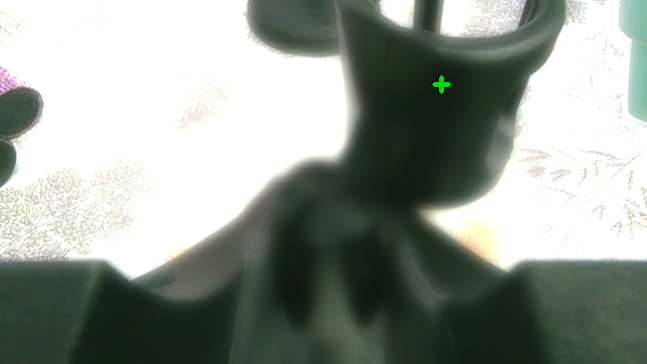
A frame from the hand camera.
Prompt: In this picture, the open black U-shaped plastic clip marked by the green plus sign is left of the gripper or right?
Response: Right, I think.

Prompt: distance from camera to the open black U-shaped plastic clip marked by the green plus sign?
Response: Approximately 86 millimetres.

